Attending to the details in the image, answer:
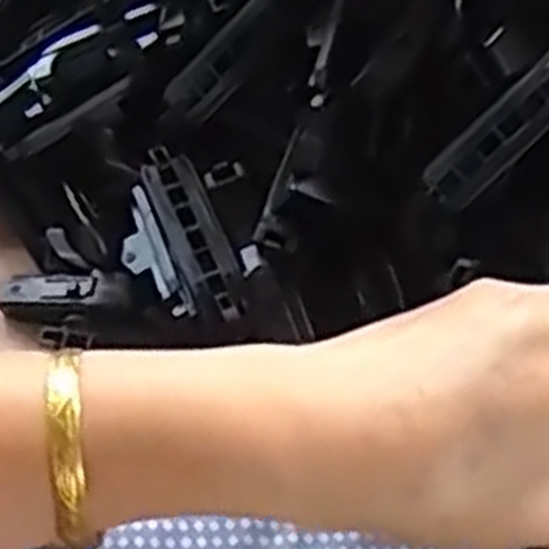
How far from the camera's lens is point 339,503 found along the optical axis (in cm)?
25.6

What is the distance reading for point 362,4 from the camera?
34.8 cm

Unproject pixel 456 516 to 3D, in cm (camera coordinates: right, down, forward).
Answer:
(4.5, 6.0, 26.0)

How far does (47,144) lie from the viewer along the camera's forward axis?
1.225 feet

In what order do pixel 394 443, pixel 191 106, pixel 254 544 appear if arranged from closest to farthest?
pixel 394 443
pixel 254 544
pixel 191 106

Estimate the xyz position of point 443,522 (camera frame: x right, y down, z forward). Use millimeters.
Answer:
(42, 61, 260)

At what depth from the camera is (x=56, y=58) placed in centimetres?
36.3

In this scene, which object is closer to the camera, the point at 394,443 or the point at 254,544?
the point at 394,443

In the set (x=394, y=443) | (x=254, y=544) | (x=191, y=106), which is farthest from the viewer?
(x=191, y=106)

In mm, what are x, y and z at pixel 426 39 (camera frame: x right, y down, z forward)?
(50, -77, 337)

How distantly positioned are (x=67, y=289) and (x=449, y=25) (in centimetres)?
15.6

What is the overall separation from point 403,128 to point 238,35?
69mm

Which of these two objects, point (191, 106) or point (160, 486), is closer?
point (160, 486)

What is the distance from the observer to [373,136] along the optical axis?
0.338 metres

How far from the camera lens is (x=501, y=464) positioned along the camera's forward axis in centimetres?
25.8

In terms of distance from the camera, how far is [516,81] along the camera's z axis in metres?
0.335

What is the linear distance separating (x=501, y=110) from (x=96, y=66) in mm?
145

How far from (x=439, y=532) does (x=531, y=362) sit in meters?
0.048

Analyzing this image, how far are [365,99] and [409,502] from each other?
0.140m

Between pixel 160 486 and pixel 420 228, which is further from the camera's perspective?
pixel 420 228

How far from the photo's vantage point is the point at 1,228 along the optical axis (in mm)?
382

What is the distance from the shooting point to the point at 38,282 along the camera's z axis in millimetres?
355

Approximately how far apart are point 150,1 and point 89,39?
0.028 metres
